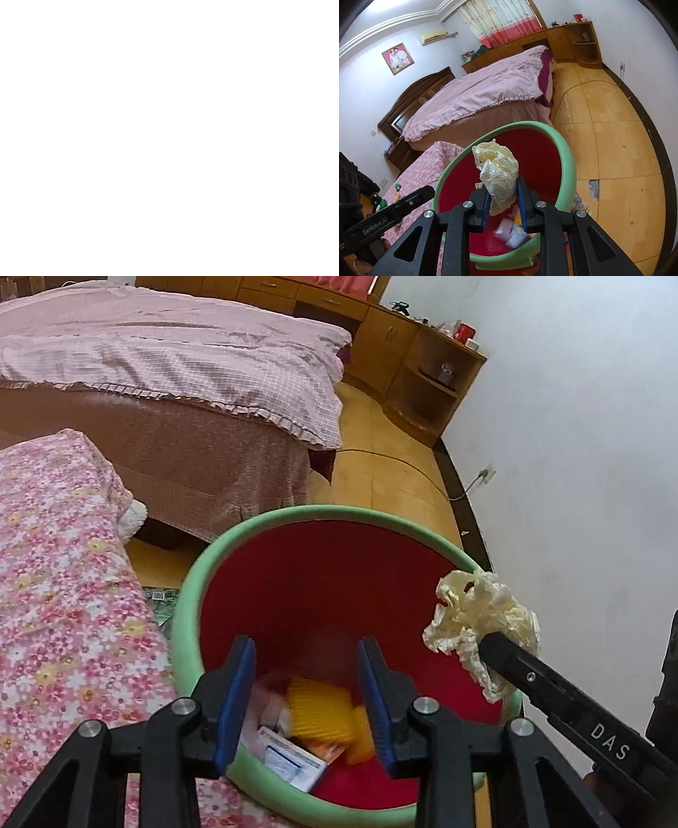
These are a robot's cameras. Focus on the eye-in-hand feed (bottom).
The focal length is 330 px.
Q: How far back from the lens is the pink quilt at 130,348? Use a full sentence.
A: The pink quilt at 130,348 has a depth from the camera of 56.2 centimeters.
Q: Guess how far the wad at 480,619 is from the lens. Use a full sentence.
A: Relative to the camera, the wad at 480,619 sits at a depth of 17.3 centimeters.
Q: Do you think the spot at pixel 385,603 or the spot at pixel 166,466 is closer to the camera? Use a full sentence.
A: The nearer to the camera, of the spot at pixel 385,603 and the spot at pixel 166,466, is the spot at pixel 385,603.
